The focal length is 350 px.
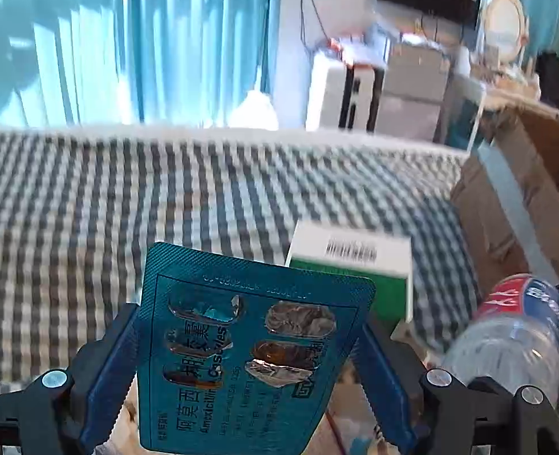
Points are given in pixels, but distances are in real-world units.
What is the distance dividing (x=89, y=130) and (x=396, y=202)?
421 mm

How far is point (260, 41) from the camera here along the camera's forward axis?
188.0 centimetres

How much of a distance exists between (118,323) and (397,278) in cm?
18.9

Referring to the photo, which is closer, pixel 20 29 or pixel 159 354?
pixel 159 354

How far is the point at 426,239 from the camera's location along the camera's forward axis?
1.160 feet

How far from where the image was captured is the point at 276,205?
14.61 inches

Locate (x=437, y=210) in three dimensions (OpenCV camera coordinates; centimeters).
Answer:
(18.9, -1.9, 39.0)

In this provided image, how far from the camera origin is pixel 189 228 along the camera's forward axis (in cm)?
35.4

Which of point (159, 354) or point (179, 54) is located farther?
point (179, 54)

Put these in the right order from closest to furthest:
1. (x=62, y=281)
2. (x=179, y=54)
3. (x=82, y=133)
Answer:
(x=62, y=281)
(x=82, y=133)
(x=179, y=54)

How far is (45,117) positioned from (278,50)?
136.2 centimetres

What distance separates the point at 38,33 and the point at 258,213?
1.099 m

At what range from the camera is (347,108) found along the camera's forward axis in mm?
1688

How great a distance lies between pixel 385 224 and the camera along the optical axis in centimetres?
35.9

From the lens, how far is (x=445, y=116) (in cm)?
207.4

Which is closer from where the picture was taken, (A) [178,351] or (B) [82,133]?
(A) [178,351]

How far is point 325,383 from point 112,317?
262 millimetres

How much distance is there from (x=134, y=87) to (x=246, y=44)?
0.733 metres

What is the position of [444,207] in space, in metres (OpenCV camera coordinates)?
(0.203, -0.023, 0.398)

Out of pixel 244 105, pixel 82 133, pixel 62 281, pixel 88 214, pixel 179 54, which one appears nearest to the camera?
pixel 62 281

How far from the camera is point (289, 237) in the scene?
0.337 meters

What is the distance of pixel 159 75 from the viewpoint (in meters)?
1.945

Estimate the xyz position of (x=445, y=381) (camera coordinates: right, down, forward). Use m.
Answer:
(0.042, 0.038, 0.075)
